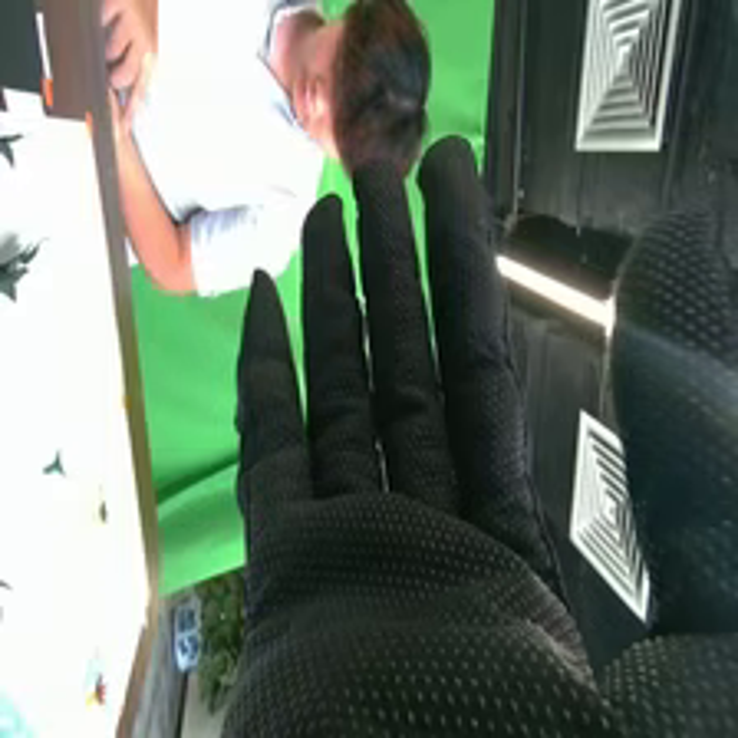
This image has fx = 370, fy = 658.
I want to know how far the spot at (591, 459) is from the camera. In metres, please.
roughly 2.140 metres

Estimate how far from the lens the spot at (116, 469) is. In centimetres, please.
roughly 34.7 centimetres

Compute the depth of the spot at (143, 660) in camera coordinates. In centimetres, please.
roughly 38.1 centimetres

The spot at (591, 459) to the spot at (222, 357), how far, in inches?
roughly 78.8 inches

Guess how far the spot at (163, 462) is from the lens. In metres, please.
roughly 1.406 metres

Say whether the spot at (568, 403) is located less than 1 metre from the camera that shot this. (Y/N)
N

